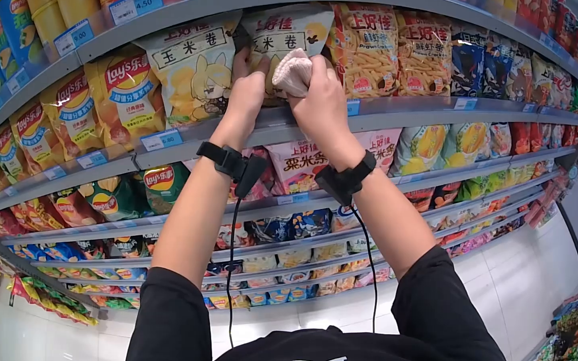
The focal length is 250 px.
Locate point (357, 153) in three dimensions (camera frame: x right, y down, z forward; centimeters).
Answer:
(9.6, -3.8, 33.0)

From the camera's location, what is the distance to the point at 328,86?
0.319 meters

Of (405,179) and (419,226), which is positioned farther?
(405,179)

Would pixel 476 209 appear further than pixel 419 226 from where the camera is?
Yes

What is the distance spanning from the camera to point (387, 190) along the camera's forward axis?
1.074 feet

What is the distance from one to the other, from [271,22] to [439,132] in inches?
18.48

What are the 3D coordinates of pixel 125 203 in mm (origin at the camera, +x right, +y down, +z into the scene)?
(-427, 56, 538)

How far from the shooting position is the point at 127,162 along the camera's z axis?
41.0 cm

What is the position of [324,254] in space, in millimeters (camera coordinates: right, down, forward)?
(144, 293, 945)

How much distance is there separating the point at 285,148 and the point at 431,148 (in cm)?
37.3

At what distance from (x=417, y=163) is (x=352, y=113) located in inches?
11.03

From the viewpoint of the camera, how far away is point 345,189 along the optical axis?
352mm

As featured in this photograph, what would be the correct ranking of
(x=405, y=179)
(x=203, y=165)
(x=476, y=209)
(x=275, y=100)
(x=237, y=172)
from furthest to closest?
(x=476, y=209), (x=405, y=179), (x=275, y=100), (x=237, y=172), (x=203, y=165)

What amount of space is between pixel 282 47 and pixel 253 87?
0.291 ft

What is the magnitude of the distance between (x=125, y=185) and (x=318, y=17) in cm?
58.0

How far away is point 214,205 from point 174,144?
182mm

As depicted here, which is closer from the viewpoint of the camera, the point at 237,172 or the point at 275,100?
the point at 237,172

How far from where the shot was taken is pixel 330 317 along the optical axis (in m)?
1.318

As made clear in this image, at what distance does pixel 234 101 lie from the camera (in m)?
0.325

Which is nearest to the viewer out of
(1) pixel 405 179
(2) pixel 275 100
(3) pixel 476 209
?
(2) pixel 275 100

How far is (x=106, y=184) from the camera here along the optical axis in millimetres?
476

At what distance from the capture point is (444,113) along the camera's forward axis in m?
0.480

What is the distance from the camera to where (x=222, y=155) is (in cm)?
32.1
